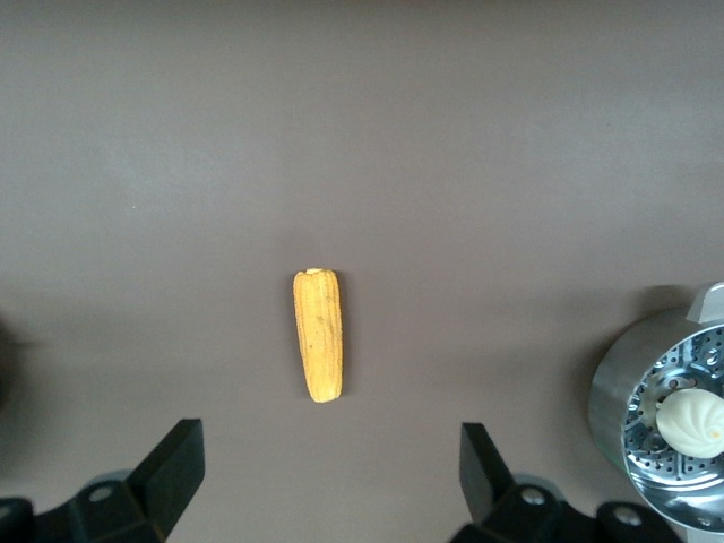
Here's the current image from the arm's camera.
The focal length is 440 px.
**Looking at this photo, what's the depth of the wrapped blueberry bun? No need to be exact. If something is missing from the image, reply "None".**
None

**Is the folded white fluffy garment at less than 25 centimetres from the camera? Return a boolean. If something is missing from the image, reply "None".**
None

